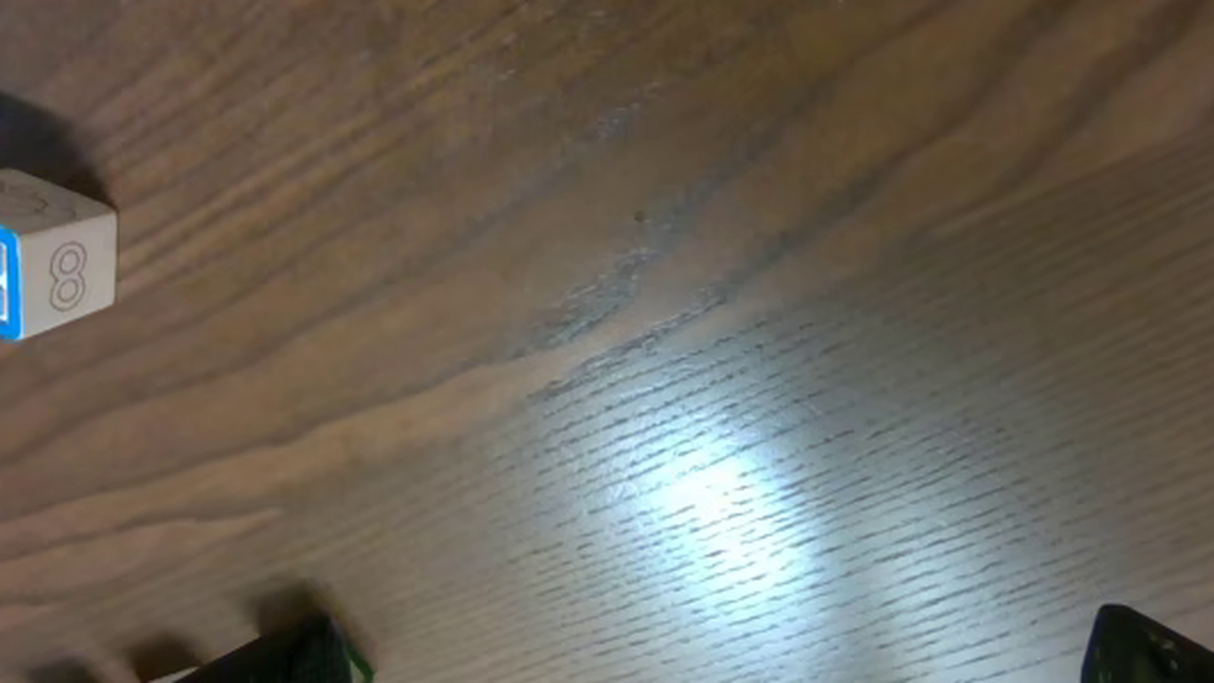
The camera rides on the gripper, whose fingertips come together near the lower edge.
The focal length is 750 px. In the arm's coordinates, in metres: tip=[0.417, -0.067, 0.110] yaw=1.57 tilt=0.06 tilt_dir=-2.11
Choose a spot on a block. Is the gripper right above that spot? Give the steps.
Block: pixel (44, 230)
Where the gripper would land: (725, 357)
Gap right in the picture ≈ -0.167 m
Gap up in the picture ≈ 0.036 m
Picture right, in the arm's axes = (cos(yaw), sin(yaw)) = (cos(1.57), sin(1.57)) = (0.001, 1.000)
Picture up, in the arm's axes = (-sin(yaw), cos(yaw)) = (-1.000, 0.001)
Move = gap right * picture right + gap up * picture up = -0.167 * (0.001, 1.000) + 0.036 * (-1.000, 0.001) = (-0.036, -0.167) m
Goal = tip + move = (0.417, -0.067) + (-0.036, -0.167) = (0.381, -0.234) m
Length of the move = sqrt((-0.036)^2 + (-0.167)^2) = 0.171 m
Lined up (within 0.02 m)? 0.171 >= 0.02, so no
